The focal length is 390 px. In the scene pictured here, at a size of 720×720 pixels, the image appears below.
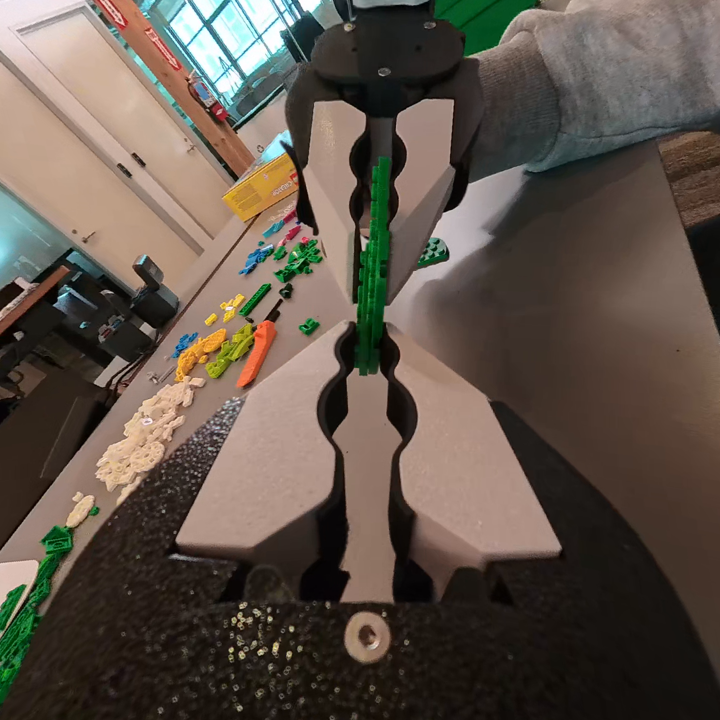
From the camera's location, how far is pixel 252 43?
4.95 meters

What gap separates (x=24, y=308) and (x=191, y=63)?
202.65 inches

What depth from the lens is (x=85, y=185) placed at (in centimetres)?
385.2

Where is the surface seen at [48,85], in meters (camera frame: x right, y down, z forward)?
(-2.876, -2.535, 3.696)

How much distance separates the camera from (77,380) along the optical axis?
0.58m

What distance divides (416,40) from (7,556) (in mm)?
536

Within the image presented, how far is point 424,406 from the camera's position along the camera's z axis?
9.3cm

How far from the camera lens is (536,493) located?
7.2cm

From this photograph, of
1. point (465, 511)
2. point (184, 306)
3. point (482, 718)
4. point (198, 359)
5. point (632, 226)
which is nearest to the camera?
point (482, 718)

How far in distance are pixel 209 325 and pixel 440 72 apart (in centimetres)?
39.1

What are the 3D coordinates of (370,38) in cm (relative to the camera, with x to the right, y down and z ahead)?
(0.6, -15.7, 19.4)

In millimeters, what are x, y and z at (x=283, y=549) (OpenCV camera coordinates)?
(-13, 32, 66)

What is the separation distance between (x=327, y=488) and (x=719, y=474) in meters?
0.12

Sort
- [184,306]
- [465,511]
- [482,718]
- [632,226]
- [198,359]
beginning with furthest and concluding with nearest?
[184,306] > [198,359] > [632,226] > [465,511] > [482,718]

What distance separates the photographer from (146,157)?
438.4 centimetres

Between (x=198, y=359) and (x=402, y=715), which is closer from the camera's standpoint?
(x=402, y=715)

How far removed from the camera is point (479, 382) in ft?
0.62

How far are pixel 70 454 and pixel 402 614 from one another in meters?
0.54

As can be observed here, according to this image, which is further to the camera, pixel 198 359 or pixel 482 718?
pixel 198 359

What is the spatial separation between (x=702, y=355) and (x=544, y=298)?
2.89 inches

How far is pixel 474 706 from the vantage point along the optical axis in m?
0.04

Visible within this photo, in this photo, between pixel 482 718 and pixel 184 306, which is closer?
pixel 482 718

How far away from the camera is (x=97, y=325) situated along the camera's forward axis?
3737 millimetres
